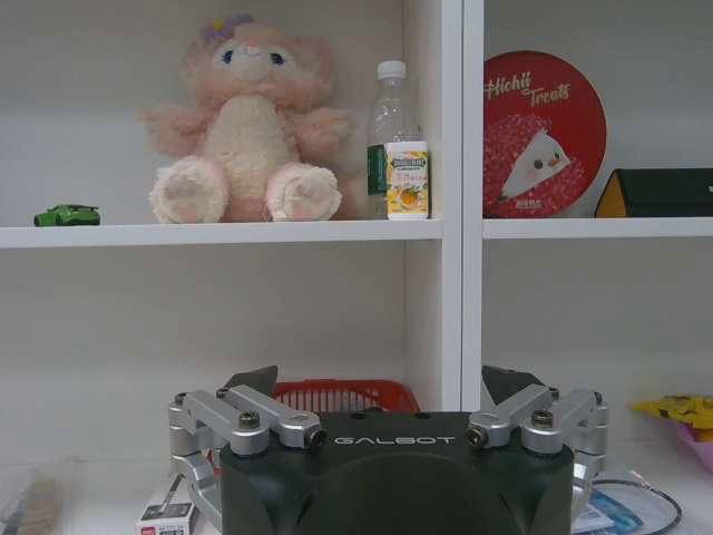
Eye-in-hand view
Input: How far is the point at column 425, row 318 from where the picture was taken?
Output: 0.500m
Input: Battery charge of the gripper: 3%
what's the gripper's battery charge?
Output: The gripper's battery charge is 3%.
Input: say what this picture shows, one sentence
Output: A wrist camera view of white shelves holding a pink plush toy, a bottle and other small items, with a dark gripper marked GALBOT in the foreground.
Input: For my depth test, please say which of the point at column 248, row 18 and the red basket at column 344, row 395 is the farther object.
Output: the red basket at column 344, row 395
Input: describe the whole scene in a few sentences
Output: White shelving fills the view, with a green toy car, a pink plush, a clear bottle, a small yellow and white box, a round red item and a dark box on the upper level. Below are a red basket, a yellow package and some partly hidden items. A dark gripper with silver linkages covers the bottom center.
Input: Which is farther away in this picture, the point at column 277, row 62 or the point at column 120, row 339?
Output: the point at column 120, row 339
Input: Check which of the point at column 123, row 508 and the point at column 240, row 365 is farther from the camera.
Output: the point at column 240, row 365
